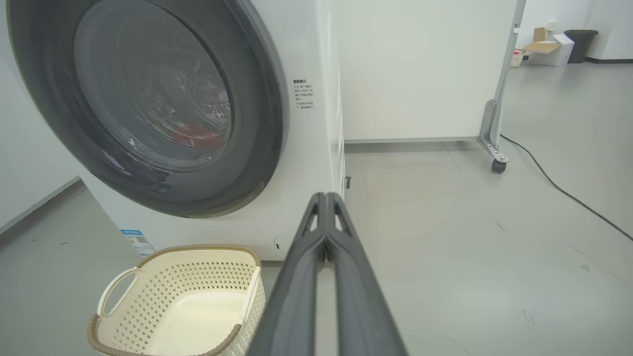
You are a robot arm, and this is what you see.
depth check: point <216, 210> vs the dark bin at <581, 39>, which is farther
I'd go with the dark bin at <581, 39>.
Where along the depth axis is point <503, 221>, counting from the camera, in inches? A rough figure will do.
26in from the camera.
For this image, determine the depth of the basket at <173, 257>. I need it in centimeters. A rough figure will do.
About 52cm.
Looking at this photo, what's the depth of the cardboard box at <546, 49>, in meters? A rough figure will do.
Roughly 1.91m from the viewpoint.
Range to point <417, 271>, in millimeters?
Roughly 567mm from the viewpoint.
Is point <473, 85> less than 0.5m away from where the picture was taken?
no
